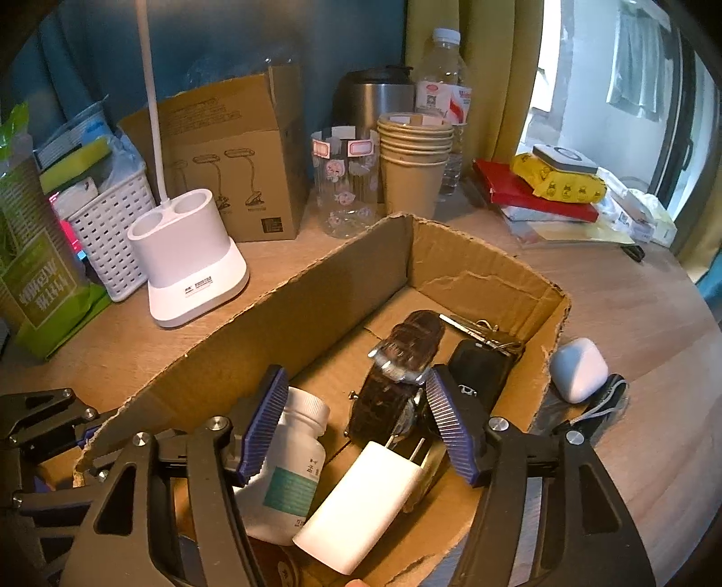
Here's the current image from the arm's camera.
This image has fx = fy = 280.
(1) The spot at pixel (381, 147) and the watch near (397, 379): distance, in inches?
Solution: Roughly 8.4in in a straight line.
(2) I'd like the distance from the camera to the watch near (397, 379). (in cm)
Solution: It's 10.6cm away.
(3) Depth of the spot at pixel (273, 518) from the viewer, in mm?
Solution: It's roughly 83mm from the lens.
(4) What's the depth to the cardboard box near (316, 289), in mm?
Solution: Maybe 153mm.
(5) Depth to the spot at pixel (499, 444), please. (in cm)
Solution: It's roughly 6.5cm from the lens.
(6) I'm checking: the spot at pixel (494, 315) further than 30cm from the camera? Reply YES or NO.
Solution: NO
